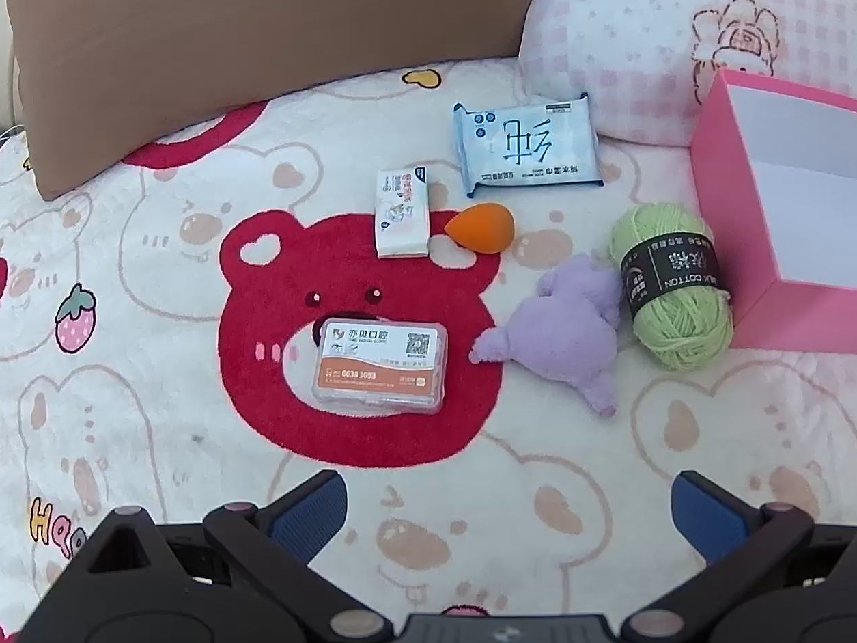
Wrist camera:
Is the orange sponge at [481, 227] more than 0.053 metres in width?
=> no
Seen in the photo, is the pink box at [841, 325] positioned left or right of the small white packet at [402, 214]?
=> right
The pink checked pillow at [739, 24] is where the brown pillow at [261, 38] has to end up. Which way does it move, left or right?
=> right
If the pink box at [841, 325] stays put, which way does the green yarn ball at [674, 288] go to reach it, right or left?
=> right
is the blue wet-wipe pack at [530, 144] left or right of the pink checked pillow at [739, 24] in this picture?
=> left
Considering only the image's vertical axis, to reach the pink box at [841, 325], which way does the pink checked pillow at [739, 24] need to move?
=> down
